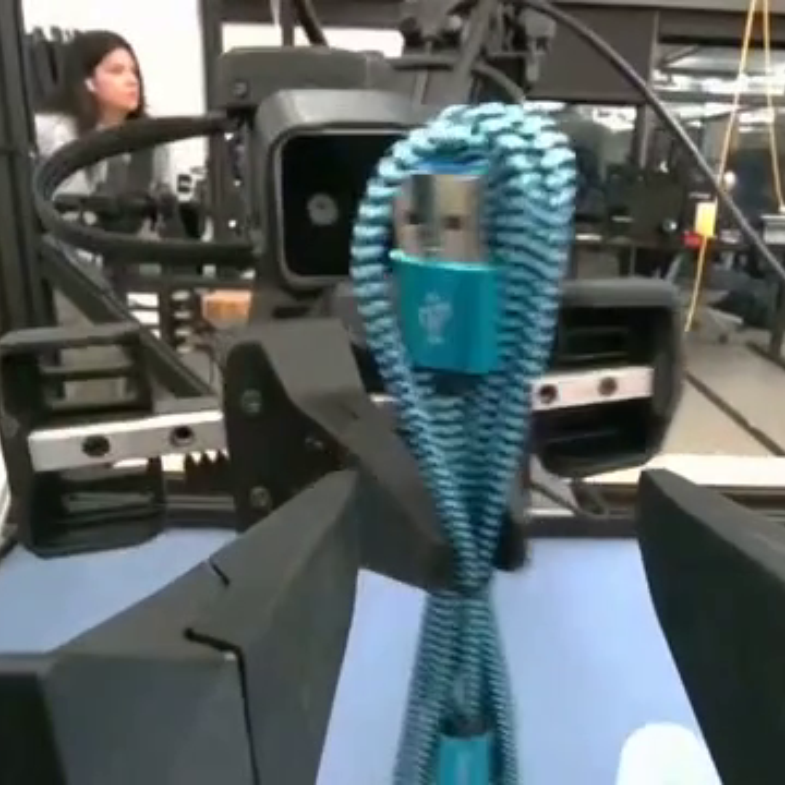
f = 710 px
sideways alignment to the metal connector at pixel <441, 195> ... Left: 12mm
